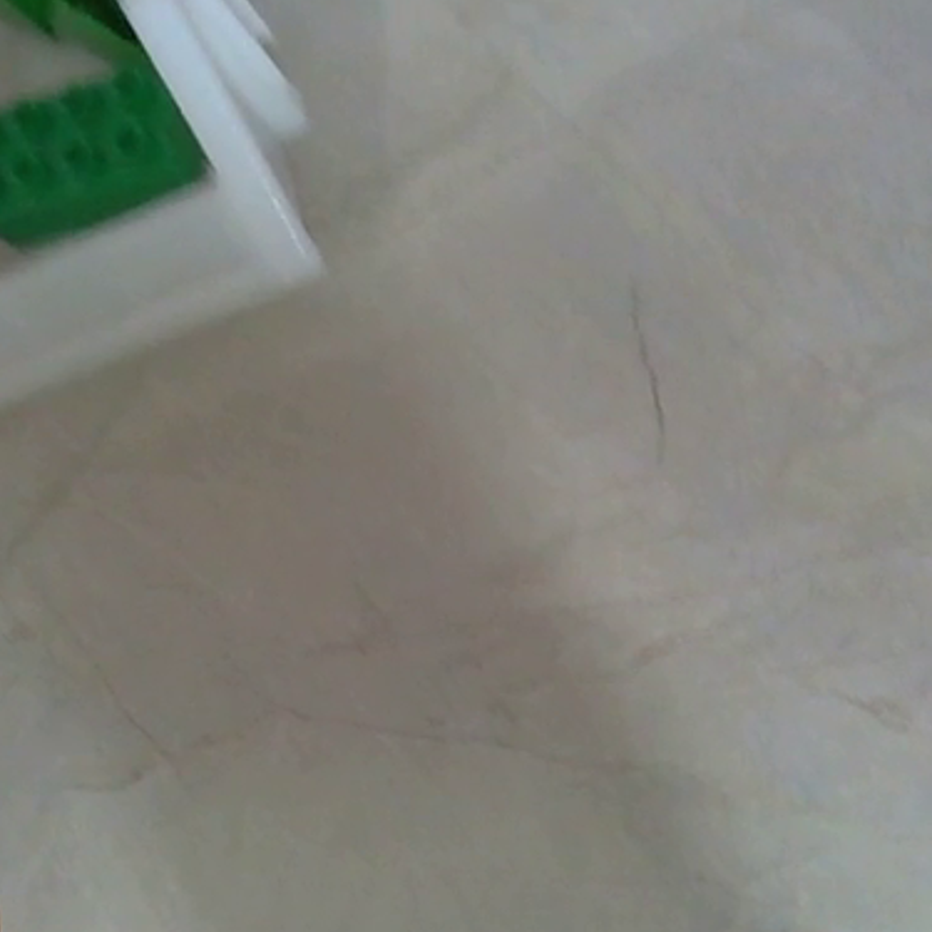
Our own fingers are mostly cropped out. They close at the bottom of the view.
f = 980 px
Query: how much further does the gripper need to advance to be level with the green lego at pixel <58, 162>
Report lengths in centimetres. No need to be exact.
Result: About 21 centimetres.
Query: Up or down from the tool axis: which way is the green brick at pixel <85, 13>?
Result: Up.
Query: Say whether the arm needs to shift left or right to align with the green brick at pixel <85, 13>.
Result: Left.
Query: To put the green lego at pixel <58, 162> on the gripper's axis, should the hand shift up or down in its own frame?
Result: Up.
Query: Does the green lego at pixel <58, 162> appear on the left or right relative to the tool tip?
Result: Left.
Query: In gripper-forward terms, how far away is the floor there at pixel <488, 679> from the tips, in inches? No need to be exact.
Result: About 5 inches.
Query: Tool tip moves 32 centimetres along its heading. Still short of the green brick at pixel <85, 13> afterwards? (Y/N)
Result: N.
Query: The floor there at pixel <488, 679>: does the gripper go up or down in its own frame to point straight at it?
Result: Down.
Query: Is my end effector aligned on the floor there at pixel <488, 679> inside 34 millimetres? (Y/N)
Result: N.
